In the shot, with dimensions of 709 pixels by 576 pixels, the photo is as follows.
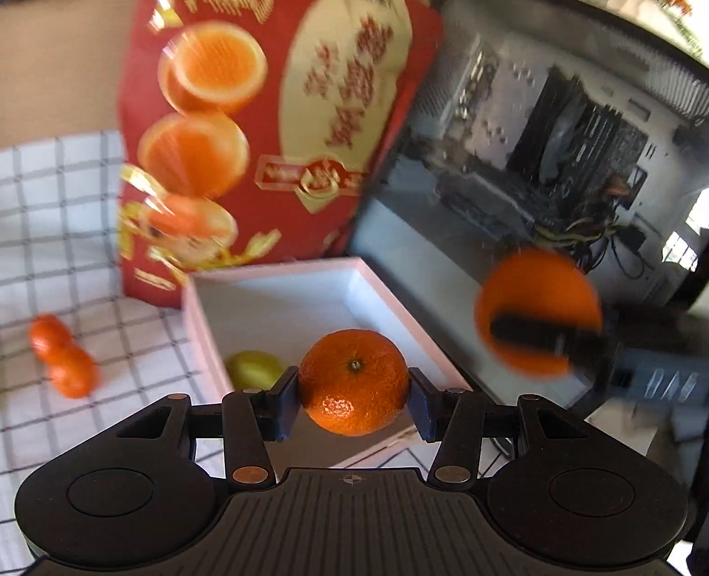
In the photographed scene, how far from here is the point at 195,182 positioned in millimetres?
242

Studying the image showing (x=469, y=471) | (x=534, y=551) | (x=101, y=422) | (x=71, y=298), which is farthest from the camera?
(x=71, y=298)

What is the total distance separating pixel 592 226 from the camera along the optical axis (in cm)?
27.6

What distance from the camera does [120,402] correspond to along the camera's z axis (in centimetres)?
22.4

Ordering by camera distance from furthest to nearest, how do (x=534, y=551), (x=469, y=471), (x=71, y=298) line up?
1. (x=71, y=298)
2. (x=469, y=471)
3. (x=534, y=551)

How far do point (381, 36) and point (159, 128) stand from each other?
0.642ft

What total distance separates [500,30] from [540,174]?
9.58 inches

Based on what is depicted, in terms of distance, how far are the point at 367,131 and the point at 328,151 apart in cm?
4.3

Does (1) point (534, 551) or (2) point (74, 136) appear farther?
(2) point (74, 136)

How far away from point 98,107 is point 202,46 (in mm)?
129

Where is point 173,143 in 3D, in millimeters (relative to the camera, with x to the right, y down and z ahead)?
(-135, -109, 217)

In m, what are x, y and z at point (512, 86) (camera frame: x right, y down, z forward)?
(0.146, -0.186, 0.253)

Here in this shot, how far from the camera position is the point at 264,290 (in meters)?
0.33

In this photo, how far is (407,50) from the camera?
0.26m

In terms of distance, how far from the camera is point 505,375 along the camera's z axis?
1.027 ft

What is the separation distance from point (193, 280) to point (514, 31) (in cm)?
50.0

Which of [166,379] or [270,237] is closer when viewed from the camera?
[166,379]

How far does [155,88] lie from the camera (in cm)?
18.5

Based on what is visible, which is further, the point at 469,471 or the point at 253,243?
the point at 253,243

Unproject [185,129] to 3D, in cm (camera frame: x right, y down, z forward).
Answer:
(-12.4, -11.7, 21.3)

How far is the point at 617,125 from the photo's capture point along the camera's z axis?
282 mm

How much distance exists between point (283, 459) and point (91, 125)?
340 mm

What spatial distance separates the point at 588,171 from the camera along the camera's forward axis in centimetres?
32.3
